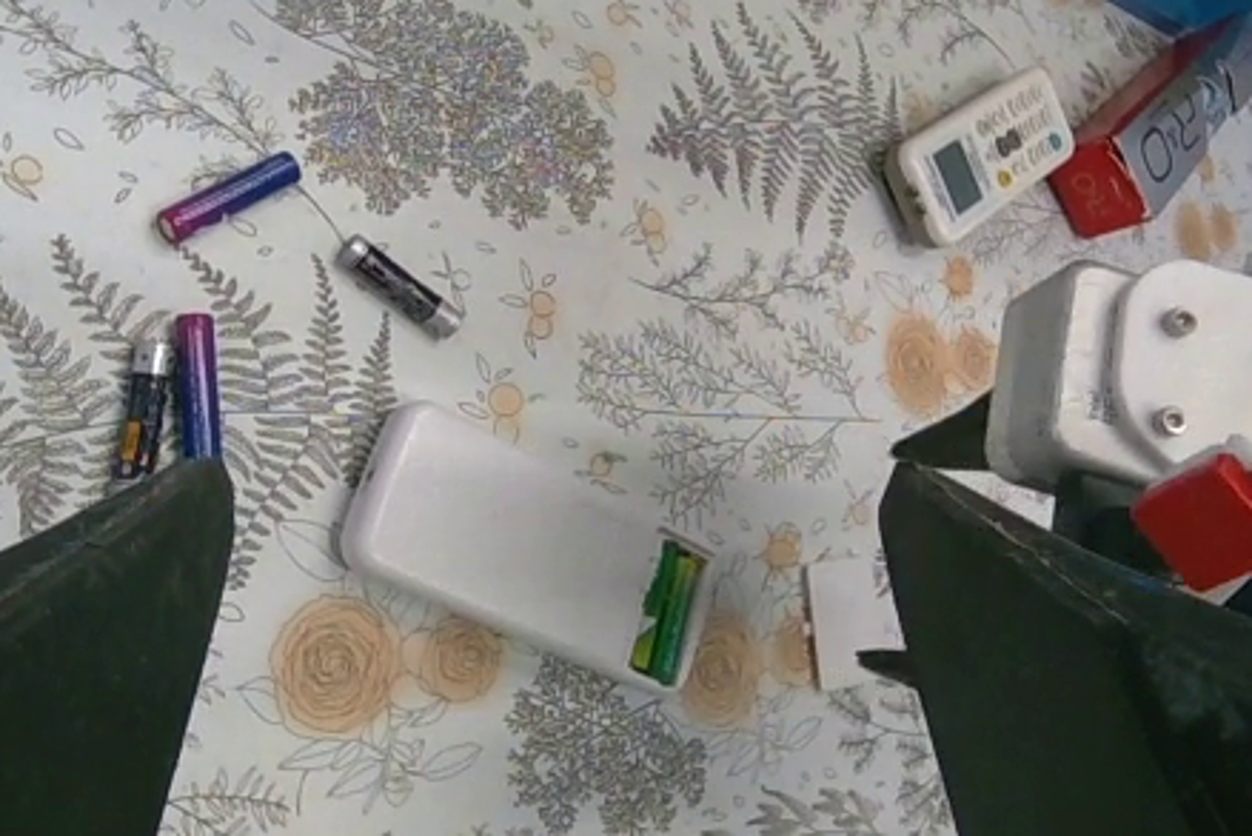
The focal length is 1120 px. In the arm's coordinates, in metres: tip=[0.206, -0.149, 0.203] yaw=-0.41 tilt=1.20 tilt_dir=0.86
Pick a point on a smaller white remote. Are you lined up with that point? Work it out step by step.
Smaller white remote: pixel (973, 161)
Where the gripper would land, going straight down: (141, 547)
Gap right in the picture ≈ 0.334 m
Gap up in the picture ≈ 0.181 m
Picture right, in the arm's axes = (cos(yaw), sin(yaw)) = (cos(-0.41), sin(-0.41)) = (0.917, -0.399)
Picture up, in the arm's axes = (-sin(yaw), cos(yaw)) = (0.399, 0.917)
Move = gap right × picture right + gap up × picture up = 0.334 × (0.917, -0.399) + 0.181 × (0.399, 0.917) = (0.378, 0.033) m
New position = tip + move = (0.206, -0.149) + (0.378, 0.033) = (0.584, -0.116) m
Distance to move = √(0.378² + 0.033²) = 0.379 m
Lined up (within 0.02 m)? 0.379 ≥ 0.02, so no
